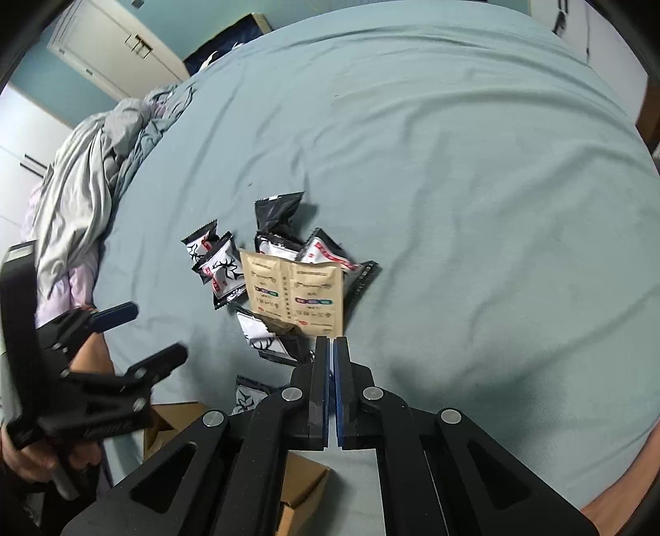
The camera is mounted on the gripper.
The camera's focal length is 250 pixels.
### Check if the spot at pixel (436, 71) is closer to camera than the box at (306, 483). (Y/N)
N.

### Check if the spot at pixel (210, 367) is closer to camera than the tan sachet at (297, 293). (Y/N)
N.

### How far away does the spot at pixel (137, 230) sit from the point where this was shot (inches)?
About 16.0 inches.

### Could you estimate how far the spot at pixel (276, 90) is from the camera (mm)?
The depth is 346 millimeters.

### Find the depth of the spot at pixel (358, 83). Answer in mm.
291 millimeters.

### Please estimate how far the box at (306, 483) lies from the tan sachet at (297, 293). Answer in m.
Roughly 0.140 meters.

